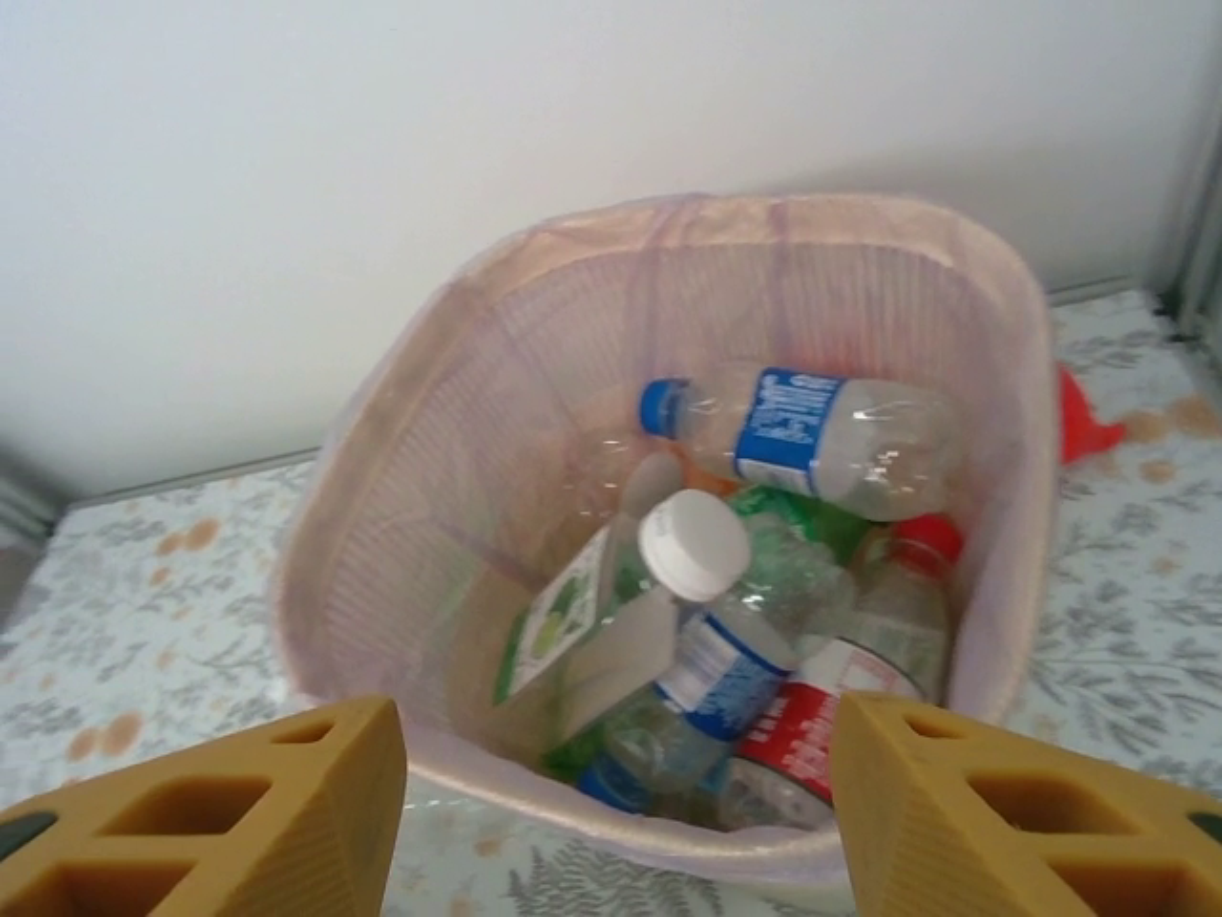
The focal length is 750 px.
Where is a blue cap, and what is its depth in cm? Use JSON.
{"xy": [659, 400], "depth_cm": 39.7}
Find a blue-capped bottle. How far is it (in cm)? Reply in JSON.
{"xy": [871, 447], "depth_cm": 31.7}
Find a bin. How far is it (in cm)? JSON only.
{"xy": [422, 539], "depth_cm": 33.7}
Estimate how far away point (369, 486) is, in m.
0.311
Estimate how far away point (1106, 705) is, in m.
0.424
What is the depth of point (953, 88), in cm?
51.8
